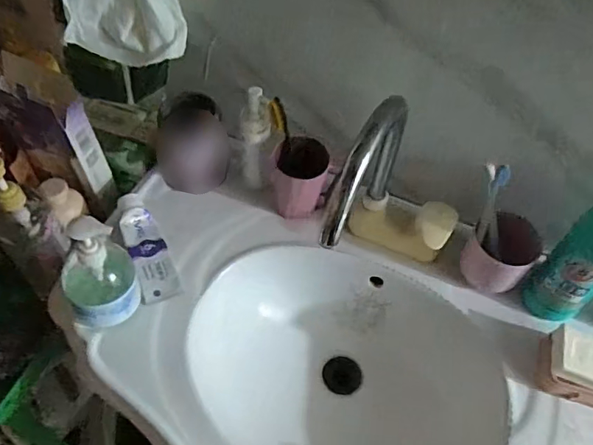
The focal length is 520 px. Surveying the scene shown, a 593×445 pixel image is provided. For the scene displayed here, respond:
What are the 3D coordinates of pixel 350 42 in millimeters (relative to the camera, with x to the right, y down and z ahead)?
(69, -230, 663)

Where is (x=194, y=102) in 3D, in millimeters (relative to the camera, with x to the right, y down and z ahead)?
(-139, -164, 710)

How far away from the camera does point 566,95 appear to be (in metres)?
0.563

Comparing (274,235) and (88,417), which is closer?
(274,235)

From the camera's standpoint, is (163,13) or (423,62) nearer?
(163,13)

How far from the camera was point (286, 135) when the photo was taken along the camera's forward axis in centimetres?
71.0

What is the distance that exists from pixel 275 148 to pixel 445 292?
31.1 centimetres

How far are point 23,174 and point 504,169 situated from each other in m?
0.664

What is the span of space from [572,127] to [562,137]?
0.051ft

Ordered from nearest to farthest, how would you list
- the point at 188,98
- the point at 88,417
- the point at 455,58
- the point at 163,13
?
1. the point at 163,13
2. the point at 455,58
3. the point at 188,98
4. the point at 88,417

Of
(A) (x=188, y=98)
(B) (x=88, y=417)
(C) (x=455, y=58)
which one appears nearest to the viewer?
(C) (x=455, y=58)

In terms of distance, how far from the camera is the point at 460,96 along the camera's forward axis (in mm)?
628

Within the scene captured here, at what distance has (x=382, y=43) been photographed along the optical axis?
0.648m

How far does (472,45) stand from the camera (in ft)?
1.956

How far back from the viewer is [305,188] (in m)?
0.685

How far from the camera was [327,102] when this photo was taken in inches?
27.42

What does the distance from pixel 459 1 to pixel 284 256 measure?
1.302ft

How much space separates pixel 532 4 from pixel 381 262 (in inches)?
15.10

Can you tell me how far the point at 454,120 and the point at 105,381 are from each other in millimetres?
525

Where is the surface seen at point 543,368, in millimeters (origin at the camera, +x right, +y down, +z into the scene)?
(311, 184, 654)

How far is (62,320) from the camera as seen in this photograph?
66.8 centimetres

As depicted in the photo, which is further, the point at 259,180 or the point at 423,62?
the point at 259,180

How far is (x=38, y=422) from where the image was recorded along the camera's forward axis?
90.0 centimetres
